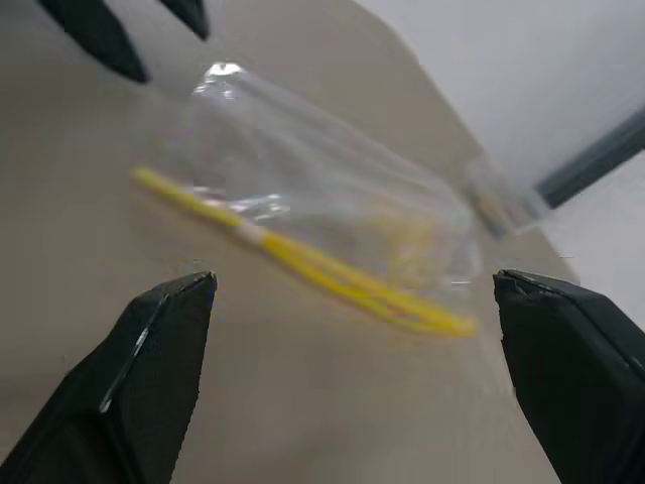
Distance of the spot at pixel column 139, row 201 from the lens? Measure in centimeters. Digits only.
17.6
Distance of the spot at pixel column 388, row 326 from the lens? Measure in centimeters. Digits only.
24.2
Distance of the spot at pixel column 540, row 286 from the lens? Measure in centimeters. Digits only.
8.1
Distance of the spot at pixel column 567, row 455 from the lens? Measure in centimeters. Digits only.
6.7
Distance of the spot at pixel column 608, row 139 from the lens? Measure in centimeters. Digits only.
85.0
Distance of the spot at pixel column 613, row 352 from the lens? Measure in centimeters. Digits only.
6.1
